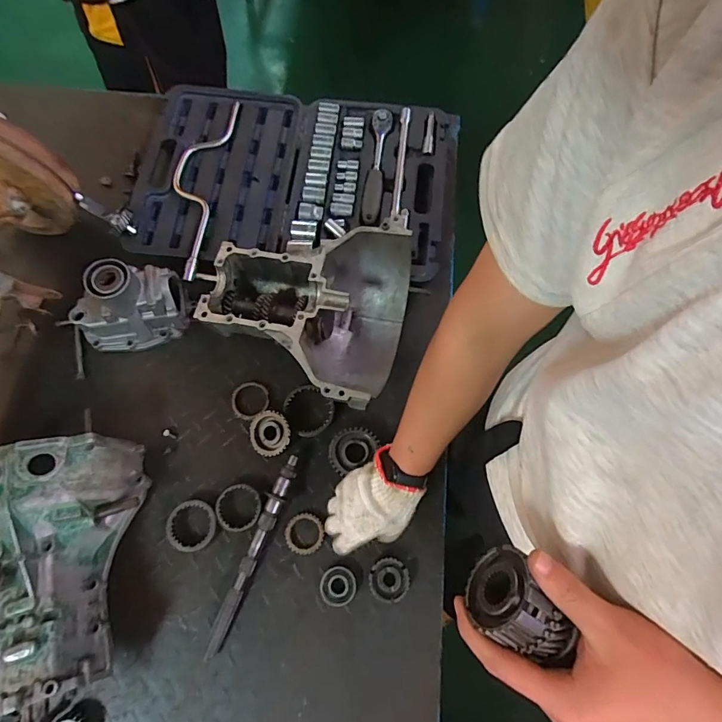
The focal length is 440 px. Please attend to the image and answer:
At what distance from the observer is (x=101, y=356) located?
29.22 inches

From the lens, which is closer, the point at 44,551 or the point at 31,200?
the point at 44,551

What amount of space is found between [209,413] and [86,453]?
17.5 centimetres

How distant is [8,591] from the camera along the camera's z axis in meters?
0.55

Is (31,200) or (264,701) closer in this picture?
(264,701)

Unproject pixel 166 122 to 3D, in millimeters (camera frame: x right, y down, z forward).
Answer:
(-389, -477, 877)

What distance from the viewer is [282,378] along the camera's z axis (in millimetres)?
719

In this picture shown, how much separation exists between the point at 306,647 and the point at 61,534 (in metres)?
0.36

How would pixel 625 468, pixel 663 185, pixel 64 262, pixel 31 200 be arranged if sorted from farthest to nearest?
pixel 64 262 → pixel 31 200 → pixel 625 468 → pixel 663 185

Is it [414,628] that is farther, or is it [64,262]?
[64,262]

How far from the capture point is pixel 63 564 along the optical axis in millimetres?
577

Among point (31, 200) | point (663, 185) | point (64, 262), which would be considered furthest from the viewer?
point (64, 262)

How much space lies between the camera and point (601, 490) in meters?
0.27

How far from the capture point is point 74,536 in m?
0.59

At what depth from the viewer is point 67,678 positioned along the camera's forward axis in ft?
1.70

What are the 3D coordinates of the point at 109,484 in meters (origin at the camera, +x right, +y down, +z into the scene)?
(-0.348, 0.172, 0.609)

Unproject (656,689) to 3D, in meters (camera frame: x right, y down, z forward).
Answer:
(0.164, 0.183, 0.244)

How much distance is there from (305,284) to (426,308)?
20.5 centimetres

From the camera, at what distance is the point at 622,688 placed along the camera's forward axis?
0.811 feet

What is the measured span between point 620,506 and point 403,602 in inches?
17.92

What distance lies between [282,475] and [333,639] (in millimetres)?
235

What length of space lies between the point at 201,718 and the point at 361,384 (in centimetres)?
49.9

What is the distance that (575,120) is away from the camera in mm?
222
